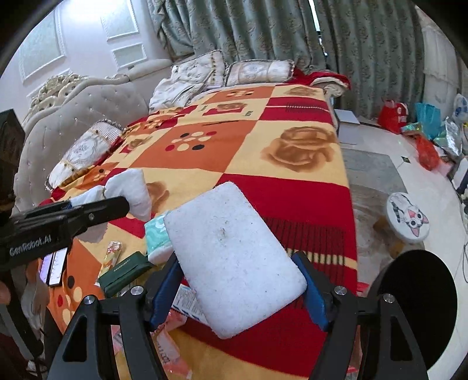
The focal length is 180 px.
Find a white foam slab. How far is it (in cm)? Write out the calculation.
Position in the image: (234, 257)
Edge pixels: (188, 284), (268, 227)
Size in pixels = √((268 - 188)² + (284 - 227)²) = 98 px
Real size ≈ 5.5 cm
Distance from the camera = focal length × real size / size in pixels = 180 × 5.5 / 98 = 10.1 cm
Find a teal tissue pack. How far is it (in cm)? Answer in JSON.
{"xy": [156, 236], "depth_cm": 23.0}
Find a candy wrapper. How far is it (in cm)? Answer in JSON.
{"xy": [113, 253], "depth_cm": 24.5}
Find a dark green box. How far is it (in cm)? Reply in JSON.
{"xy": [126, 274], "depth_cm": 19.7}
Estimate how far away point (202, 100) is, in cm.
83.8
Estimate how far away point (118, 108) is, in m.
1.108
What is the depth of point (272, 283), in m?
0.085
